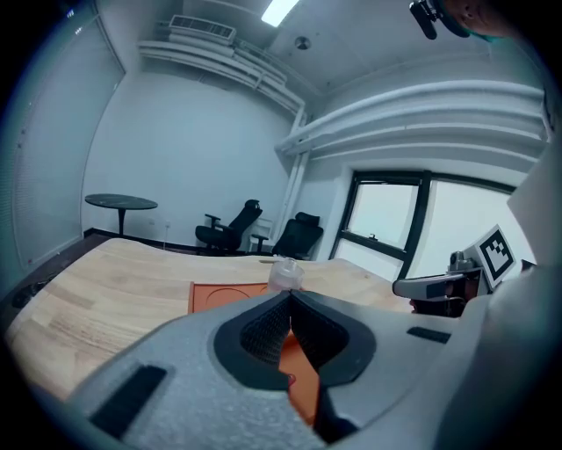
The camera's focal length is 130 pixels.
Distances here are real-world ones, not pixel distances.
From the spot at (190, 290) to the spot at (316, 163) it is two hundred twenty centimetres.
Of the spot at (190, 290) and the spot at (350, 238), the camera is farther from the spot at (350, 238).
Between the spot at (201, 235) and the spot at (407, 234), the lens is nearest to the spot at (407, 234).
The actual distance between the spot at (392, 134) and the spot at (251, 240) is close to two hundred nineteen centimetres.
The distance between the camera and the spot at (251, 240) comes out to one hundred ninety-five centimetres.
Measured point to point, the spot at (407, 234) and the spot at (350, 238) are sixty-seven centimetres apart.
